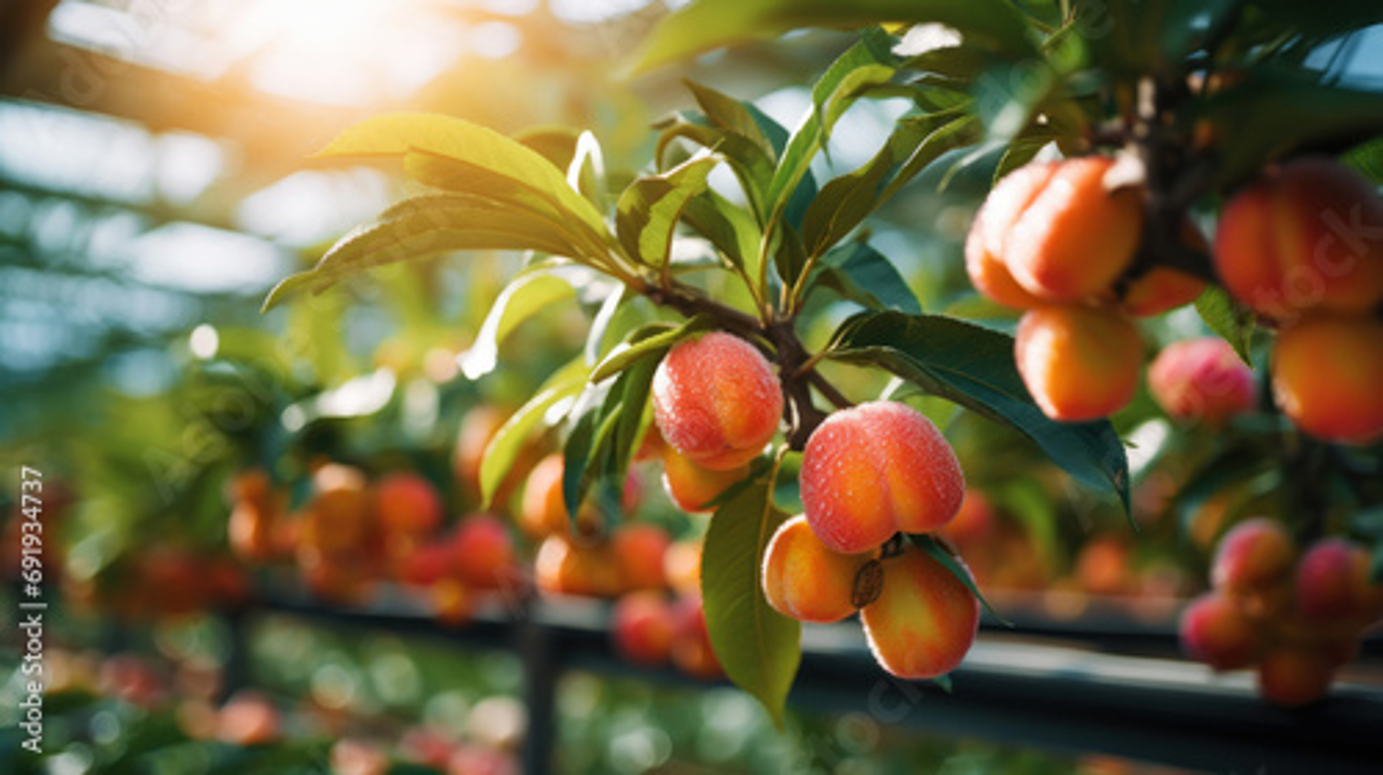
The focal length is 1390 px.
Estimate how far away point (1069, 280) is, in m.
0.403
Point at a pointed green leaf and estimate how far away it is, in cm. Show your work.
Location: (983, 386)
Edges: (856, 316), (1127, 471)
Size in pixels = √((1127 - 856)² + (471 - 316)²) = 312 px
Actual size ≈ 11.5 cm
Distance from the camera = focal length · actual size / size in pixels = 1390 · 11.5 / 312 = 51.2 cm
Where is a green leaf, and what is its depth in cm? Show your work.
Location: (427, 239)
Edges: (269, 292), (546, 220)
Size in pixels = √((546 - 269)² + (292 - 220)²) = 286 px
Actual size ≈ 10.8 cm
Distance from the camera = focal length · actual size / size in pixels = 1390 · 10.8 / 286 = 52.5 cm
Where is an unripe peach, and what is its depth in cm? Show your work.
Location: (878, 477)
Edges: (803, 494), (958, 460)
Size in pixels = √((958 - 803)² + (494 - 460)²) = 159 px
Actual size ≈ 5.6 cm
Distance from the camera = focal length · actual size / size in pixels = 1390 · 5.6 / 159 = 49.0 cm
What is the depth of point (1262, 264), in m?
0.369
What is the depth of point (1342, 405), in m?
0.368
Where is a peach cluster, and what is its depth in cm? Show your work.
Location: (856, 532)
Edges: (853, 408), (903, 676)
Size in pixels = √((903 - 853)² + (676 - 408)²) = 273 px
Actual size ≈ 9.8 cm
Distance from the camera = focal length · actual size / size in pixels = 1390 · 9.8 / 273 = 49.9 cm
